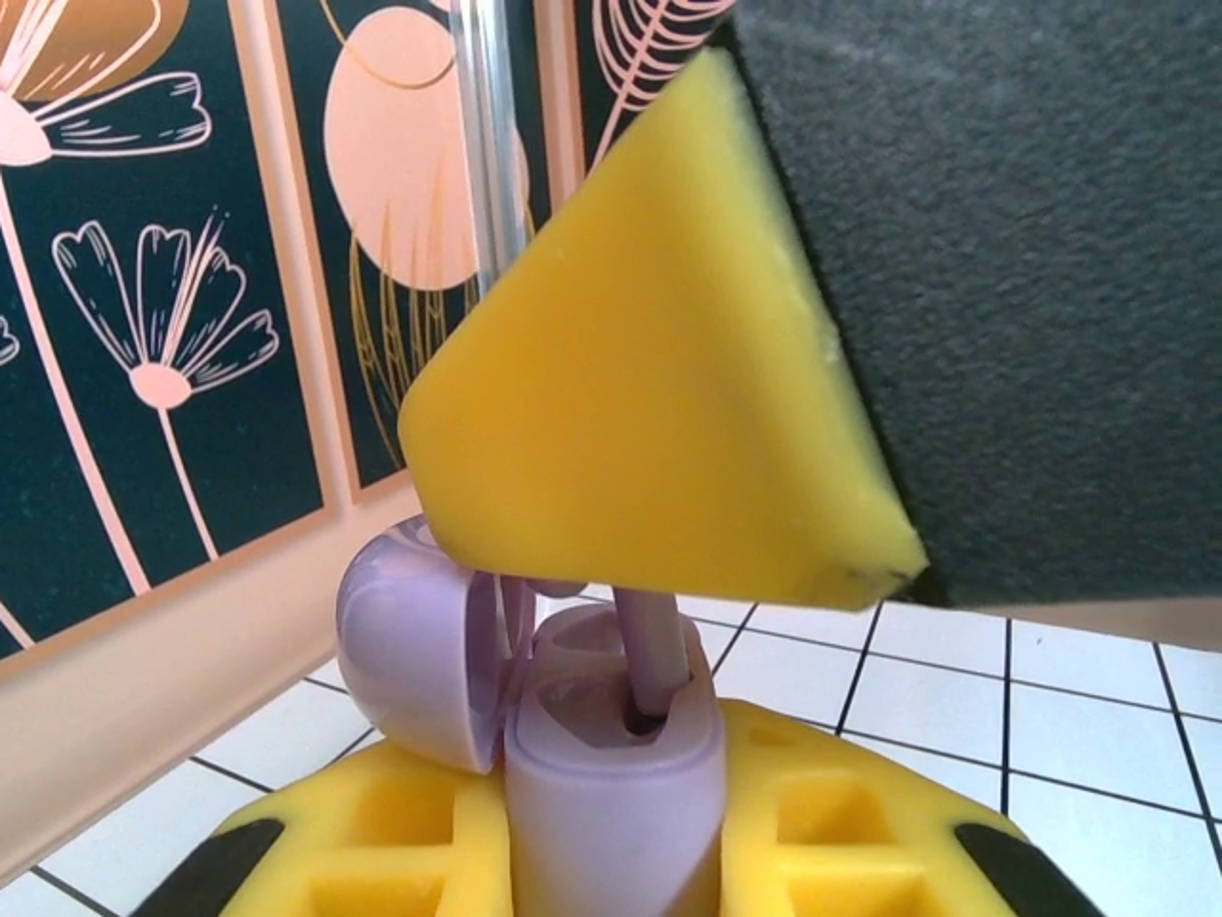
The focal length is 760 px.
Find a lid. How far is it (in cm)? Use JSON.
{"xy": [434, 631], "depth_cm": 6.2}
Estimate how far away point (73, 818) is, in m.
0.471
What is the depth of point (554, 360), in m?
0.050
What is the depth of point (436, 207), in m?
0.741
